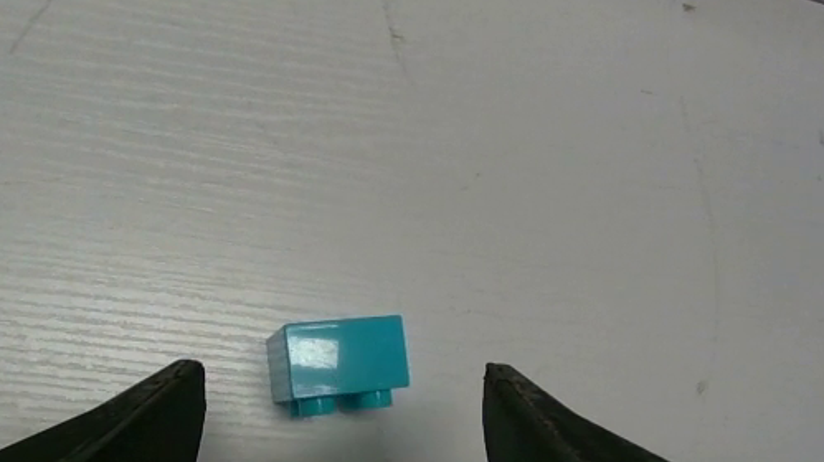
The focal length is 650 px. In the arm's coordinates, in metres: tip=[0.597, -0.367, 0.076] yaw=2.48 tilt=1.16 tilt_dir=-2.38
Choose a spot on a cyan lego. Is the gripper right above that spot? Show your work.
Cyan lego: at (345, 363)
Where the gripper would land: (324, 385)
Error right in the picture ≈ 0.005 m
Error up in the picture ≈ 0.006 m
Picture right, in the arm's axes = (cos(yaw), sin(yaw)) = (cos(2.48), sin(2.48)) = (-0.789, 0.614)
Picture up, in the arm's axes = (-sin(yaw), cos(yaw)) = (-0.614, -0.789)
Move = error right × picture right + error up × picture up = 0.005 × (-0.789, 0.614) + 0.006 × (-0.614, -0.789) = (-0.008, -0.002) m
Target = tip + move = (0.597, -0.367) + (-0.008, -0.002) = (0.589, -0.369) m
Distance to move = √((-0.008)² + (-0.002)²) = 0.008 m
Lined up (within 0.02 m)? 0.008 < 0.02, so yes
